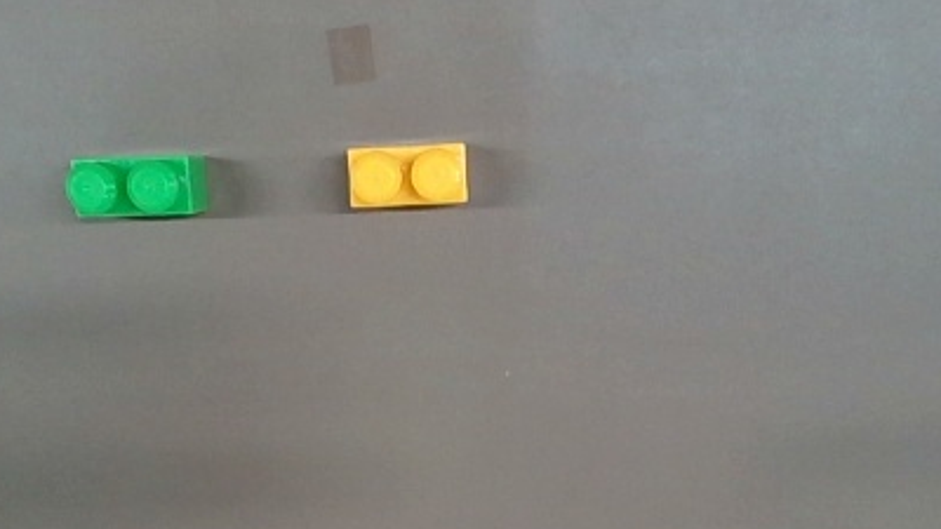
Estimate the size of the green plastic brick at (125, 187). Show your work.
Actual size ≈ 7.1 cm
Edge pixels: (66, 189), (205, 185)
Size in pixels = sqrt((205 - 66)^2 + (189 - 185)^2) = 139 px
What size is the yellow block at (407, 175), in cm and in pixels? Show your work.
Actual size ≈ 5.9 cm
Edge pixels: (349, 178), (464, 173)
Size in pixels = sqrt((464 - 349)^2 + (178 - 173)^2) = 115 px
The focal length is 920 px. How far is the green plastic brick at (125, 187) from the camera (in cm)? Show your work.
Depth = focal length * actual size / size in pixels = 920 * 7.1 / 139 = 47.0 cm
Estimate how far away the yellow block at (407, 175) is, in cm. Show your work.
Depth = focal length * actual size / size in pixels = 920 * 5.9 / 115 = 47.2 cm
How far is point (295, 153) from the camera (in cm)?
51.8
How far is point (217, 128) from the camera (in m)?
0.515
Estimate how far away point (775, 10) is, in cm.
49.8
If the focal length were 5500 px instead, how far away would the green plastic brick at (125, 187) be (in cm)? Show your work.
Depth = focal length * actual size / size in pixels = 5500 * 7.1 / 139 = 280.9 cm
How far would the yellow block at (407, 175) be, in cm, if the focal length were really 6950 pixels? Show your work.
Depth = focal length * actual size / size in pixels = 6950 * 5.9 / 115 = 356.6 cm
